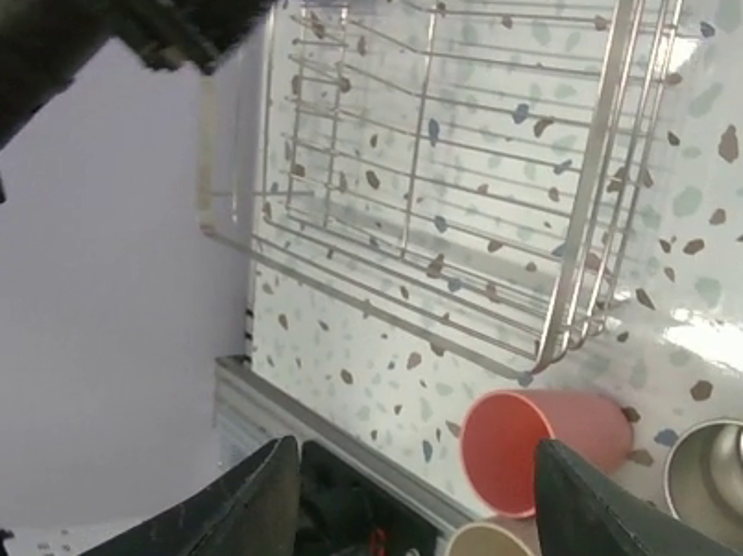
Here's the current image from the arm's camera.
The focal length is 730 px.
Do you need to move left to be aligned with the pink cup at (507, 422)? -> No
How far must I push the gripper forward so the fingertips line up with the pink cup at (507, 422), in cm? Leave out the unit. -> 19.6
